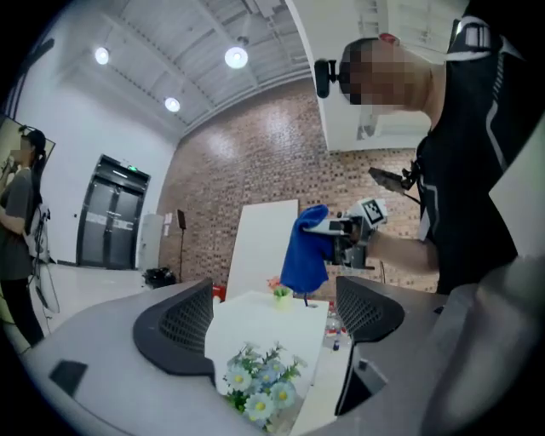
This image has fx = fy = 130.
What's the depth of the surface at (171,134) in this frame? Give it in metres. Answer in JSON.
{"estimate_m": 3.93}
Quick one: depth of the surface at (368,125)? Give it in metres. Answer in JSON.
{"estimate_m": 1.54}
From where this photo was taken, how far away is the surface at (216,272)? Give it in metres. Answer in JSON.
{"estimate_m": 2.03}
Let me know the depth of the surface at (203,186). Give it in metres. Answer in JSON.
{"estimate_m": 2.72}
Which sits further from the lens, the surface at (286,130) or the surface at (331,278)? Answer in JSON.
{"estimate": "surface at (286,130)"}
